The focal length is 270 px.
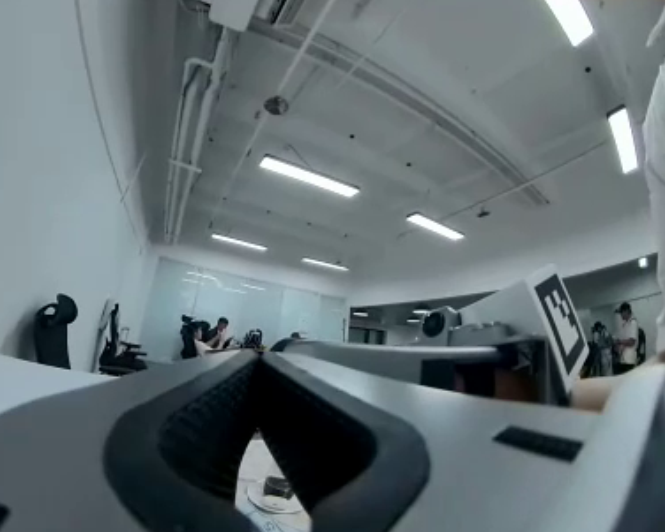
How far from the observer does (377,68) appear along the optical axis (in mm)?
2082

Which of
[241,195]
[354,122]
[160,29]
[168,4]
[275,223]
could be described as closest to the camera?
[168,4]

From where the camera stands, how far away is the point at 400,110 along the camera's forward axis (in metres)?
2.766

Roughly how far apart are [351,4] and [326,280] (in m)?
4.793

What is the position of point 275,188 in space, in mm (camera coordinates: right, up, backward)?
(-942, 1320, -4315)

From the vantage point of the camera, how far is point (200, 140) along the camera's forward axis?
2.138 meters

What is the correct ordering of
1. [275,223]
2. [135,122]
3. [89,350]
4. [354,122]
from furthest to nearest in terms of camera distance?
[275,223]
[354,122]
[89,350]
[135,122]

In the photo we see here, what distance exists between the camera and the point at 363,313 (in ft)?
18.972

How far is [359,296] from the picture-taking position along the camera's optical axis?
581.7cm

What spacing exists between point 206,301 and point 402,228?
4.170 meters

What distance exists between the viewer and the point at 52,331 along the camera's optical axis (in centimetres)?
88.3

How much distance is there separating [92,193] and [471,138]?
3.972m

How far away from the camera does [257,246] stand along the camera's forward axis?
5.131 m

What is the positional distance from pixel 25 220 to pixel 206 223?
14.257 feet

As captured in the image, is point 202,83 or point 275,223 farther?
point 275,223

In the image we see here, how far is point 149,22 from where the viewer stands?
1.082m

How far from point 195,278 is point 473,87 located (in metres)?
4.897

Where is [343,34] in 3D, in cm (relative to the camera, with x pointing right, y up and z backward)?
(21.1, 189.6, -178.0)

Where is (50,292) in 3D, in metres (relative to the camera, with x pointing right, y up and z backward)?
(-1.612, -0.227, -1.020)

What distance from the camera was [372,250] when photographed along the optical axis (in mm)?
6060

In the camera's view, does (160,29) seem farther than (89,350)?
No

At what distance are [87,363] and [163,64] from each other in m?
3.180

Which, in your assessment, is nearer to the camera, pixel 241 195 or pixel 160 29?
pixel 160 29
